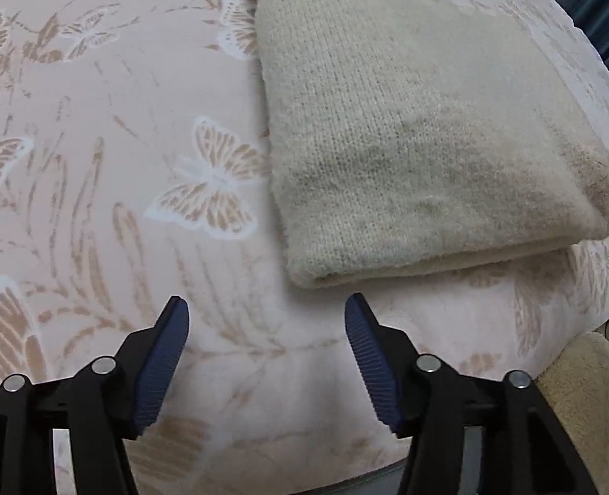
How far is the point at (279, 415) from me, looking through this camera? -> 14.7cm
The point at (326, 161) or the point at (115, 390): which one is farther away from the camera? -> The point at (326, 161)
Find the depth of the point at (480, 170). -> 14.2cm
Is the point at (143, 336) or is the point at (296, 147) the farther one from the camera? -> The point at (296, 147)
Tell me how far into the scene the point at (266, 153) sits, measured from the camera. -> 18.7cm
